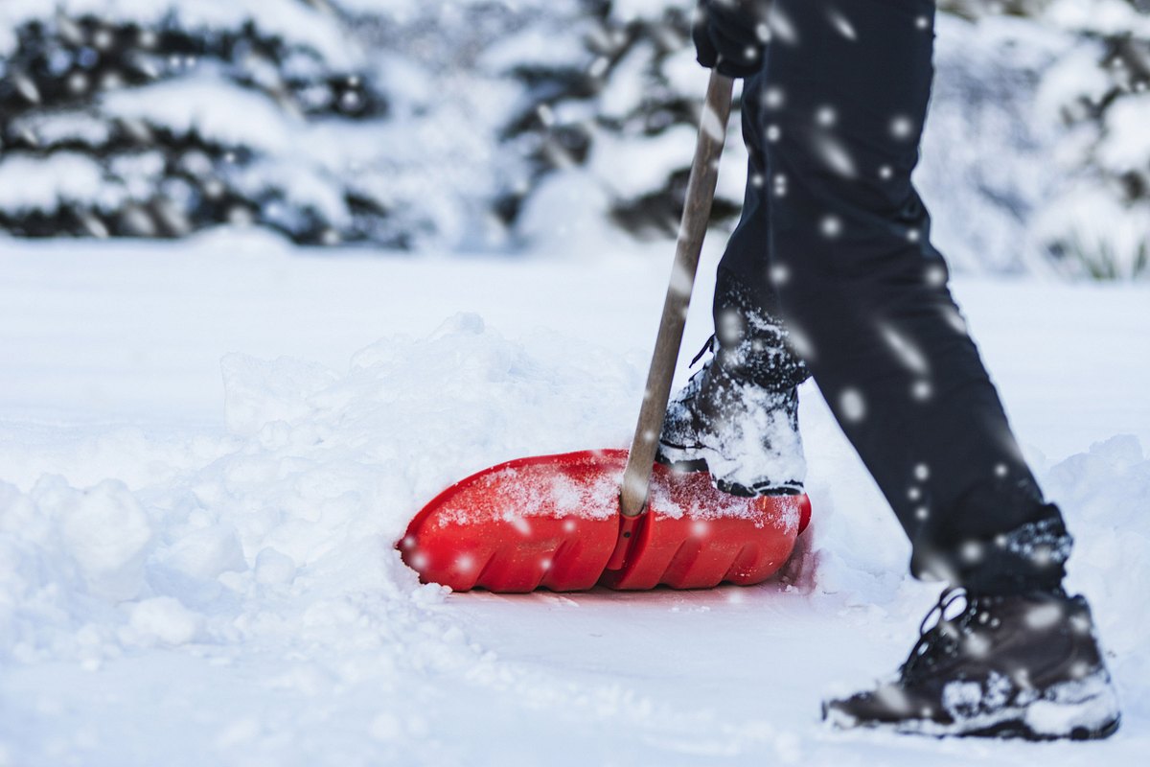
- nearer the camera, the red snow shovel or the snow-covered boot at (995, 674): snow-covered boot
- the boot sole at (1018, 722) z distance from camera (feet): 5.8
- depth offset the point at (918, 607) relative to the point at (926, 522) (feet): 1.4
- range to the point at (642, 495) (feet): 7.2
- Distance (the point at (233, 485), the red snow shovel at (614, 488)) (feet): 1.7
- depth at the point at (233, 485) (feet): 7.6
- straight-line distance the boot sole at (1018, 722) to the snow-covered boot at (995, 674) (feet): 0.2
